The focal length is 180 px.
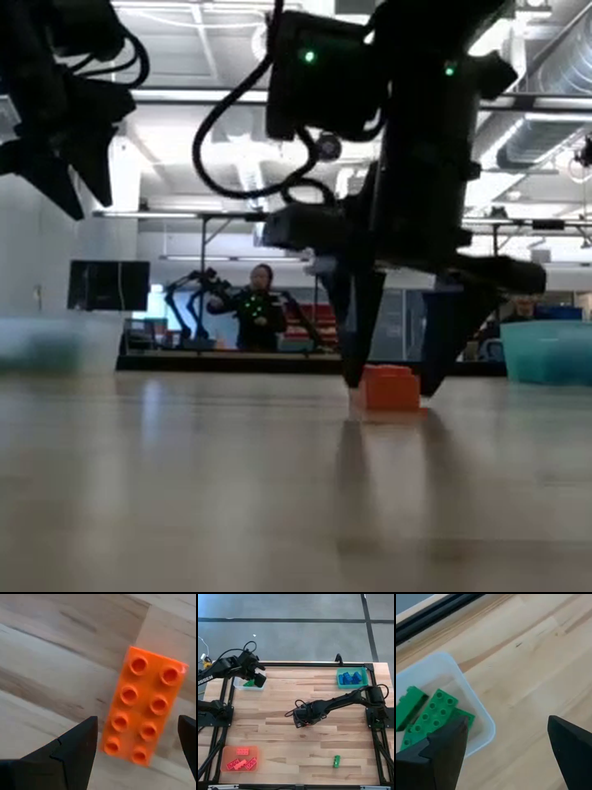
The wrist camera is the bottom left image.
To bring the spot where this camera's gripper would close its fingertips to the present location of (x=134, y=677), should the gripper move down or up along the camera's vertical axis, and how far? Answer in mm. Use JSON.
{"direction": "up", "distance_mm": 26}

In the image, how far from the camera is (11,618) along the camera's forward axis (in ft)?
0.412

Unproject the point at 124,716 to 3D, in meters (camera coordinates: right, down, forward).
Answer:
(0.015, 0.013, 0.097)

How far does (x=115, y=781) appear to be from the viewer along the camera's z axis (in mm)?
136

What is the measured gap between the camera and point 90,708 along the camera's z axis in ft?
0.415

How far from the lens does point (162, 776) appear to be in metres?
0.125

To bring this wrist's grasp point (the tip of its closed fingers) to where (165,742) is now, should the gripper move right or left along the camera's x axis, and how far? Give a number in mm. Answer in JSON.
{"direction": "right", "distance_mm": 22}

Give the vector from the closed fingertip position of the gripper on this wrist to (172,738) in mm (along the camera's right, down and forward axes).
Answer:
(26, 13, 11)

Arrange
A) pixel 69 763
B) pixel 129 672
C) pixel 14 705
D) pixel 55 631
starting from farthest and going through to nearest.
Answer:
1. pixel 14 705
2. pixel 55 631
3. pixel 129 672
4. pixel 69 763

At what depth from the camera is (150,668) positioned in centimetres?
9.0

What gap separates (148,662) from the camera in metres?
0.090

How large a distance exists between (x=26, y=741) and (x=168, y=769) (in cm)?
11.0

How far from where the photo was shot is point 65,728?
0.444 feet

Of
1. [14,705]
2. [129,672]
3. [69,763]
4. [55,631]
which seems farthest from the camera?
[14,705]

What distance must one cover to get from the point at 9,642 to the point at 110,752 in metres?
0.100

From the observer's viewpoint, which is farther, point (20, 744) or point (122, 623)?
point (20, 744)

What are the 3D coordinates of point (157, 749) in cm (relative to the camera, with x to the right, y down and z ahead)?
(4.2, 4.2, 12.2)

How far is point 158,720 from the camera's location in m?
0.094

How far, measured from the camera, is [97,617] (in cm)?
11.1

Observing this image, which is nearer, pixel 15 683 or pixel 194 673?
pixel 194 673

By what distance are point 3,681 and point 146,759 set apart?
114mm

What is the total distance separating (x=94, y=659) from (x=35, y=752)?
0.228ft

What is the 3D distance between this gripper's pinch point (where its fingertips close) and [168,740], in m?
0.030

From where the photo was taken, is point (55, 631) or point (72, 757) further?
point (55, 631)

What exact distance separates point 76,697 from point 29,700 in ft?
0.120

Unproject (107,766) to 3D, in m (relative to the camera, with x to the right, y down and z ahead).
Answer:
(0.008, 0.057, 0.134)
